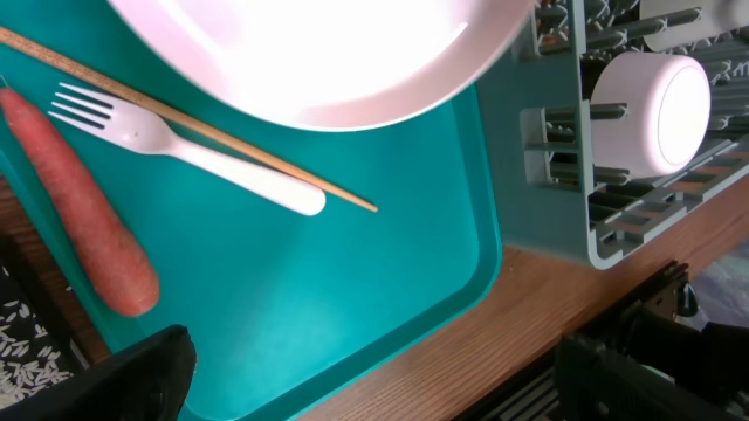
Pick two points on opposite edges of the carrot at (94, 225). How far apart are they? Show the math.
Actual span ≈ 12.4 cm
Edge pixels: (24, 100), (143, 312)
Span in pixels = sqrt((143 - 24)^2 + (312 - 100)^2) = 243 px
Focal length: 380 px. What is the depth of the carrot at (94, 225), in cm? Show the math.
Depth = focal length * actual span / span in pixels = 380 * 12.4 / 243 = 19.4 cm
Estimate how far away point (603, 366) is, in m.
0.076
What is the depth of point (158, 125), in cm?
21.6
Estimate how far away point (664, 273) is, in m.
0.534
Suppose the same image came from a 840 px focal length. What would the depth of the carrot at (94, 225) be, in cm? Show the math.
Depth = focal length * actual span / span in pixels = 840 * 12.4 / 243 = 42.9 cm
